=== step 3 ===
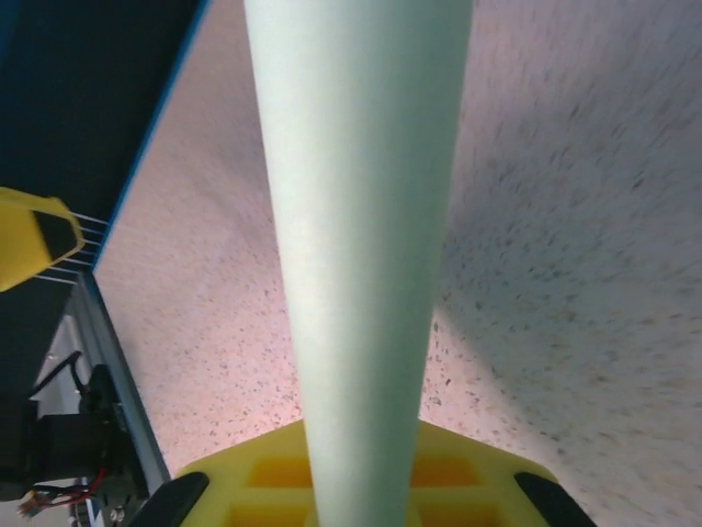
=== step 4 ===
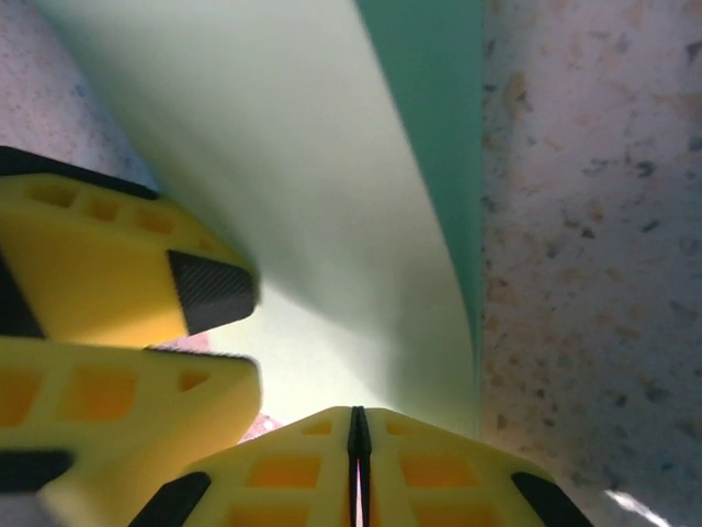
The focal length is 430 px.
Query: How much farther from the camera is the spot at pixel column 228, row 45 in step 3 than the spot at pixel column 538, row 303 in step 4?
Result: 16.7 in.
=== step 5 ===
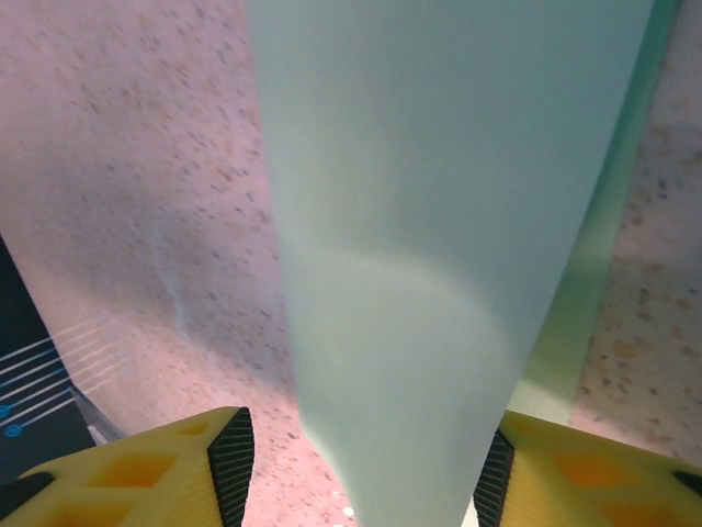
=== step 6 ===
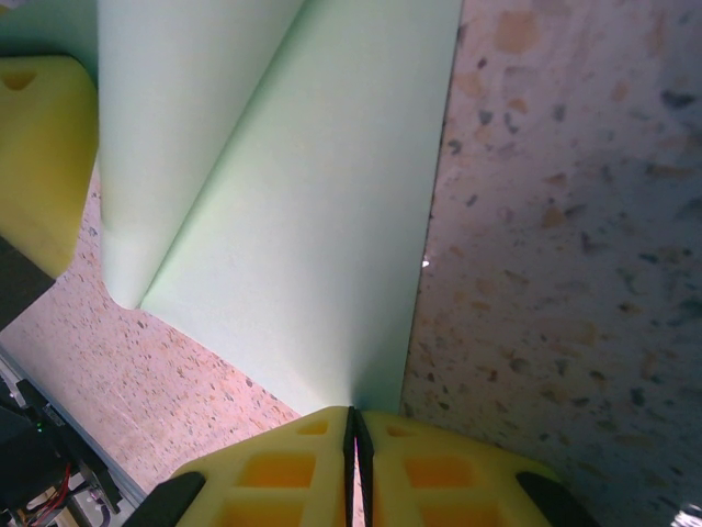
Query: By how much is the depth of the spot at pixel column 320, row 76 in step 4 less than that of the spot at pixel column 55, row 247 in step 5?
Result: 11.8 in.
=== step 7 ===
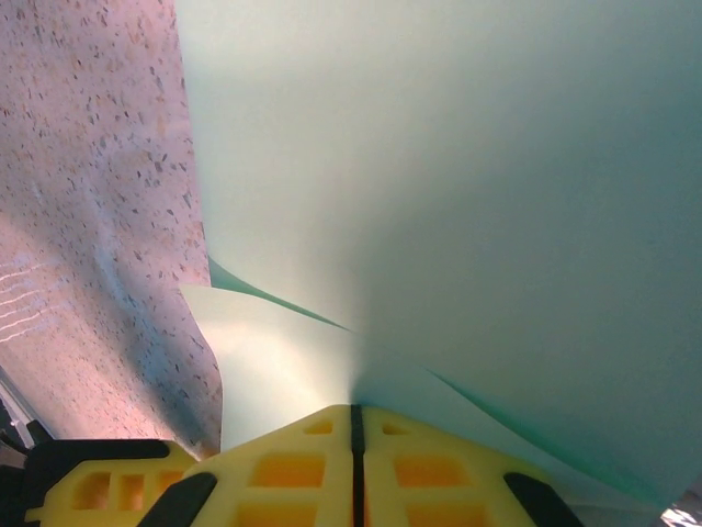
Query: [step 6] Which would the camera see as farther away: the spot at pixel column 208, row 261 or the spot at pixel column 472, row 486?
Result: The spot at pixel column 208, row 261.
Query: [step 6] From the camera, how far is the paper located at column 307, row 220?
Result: 3.0 in.
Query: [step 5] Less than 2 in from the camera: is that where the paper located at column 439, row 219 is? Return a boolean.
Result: False
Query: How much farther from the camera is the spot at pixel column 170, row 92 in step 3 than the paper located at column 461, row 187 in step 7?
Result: 20.7 in.
